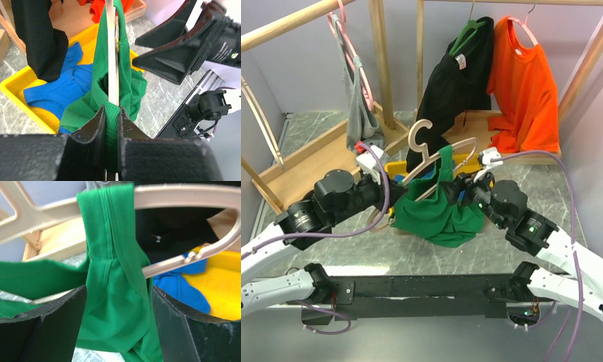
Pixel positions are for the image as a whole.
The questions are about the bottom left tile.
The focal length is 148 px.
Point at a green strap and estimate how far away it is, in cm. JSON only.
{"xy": [113, 274], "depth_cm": 15.7}
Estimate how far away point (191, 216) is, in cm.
36.3
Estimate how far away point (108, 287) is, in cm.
16.8
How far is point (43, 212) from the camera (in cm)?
12.0
